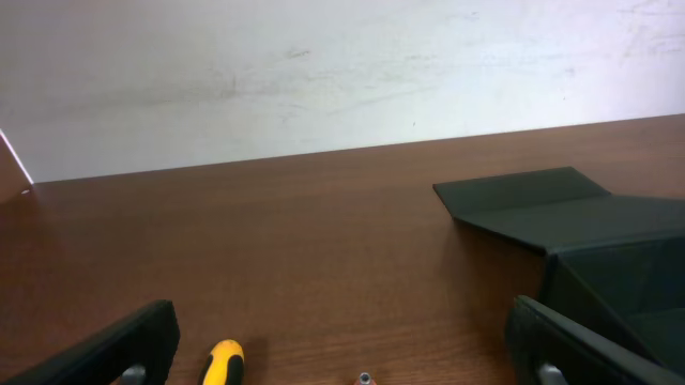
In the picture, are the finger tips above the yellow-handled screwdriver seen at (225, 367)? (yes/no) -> Yes.
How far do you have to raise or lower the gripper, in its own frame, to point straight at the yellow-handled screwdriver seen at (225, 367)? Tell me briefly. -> Move the gripper 14.0 centimetres down.
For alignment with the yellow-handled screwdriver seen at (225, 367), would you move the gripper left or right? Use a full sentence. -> The side of the gripper that the yellow-handled screwdriver seen at (225, 367) is on is the left.
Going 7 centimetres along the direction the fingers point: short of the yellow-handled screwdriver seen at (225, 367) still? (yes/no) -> yes
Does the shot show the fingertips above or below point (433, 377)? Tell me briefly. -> In the shot, the fingertips are above point (433, 377).
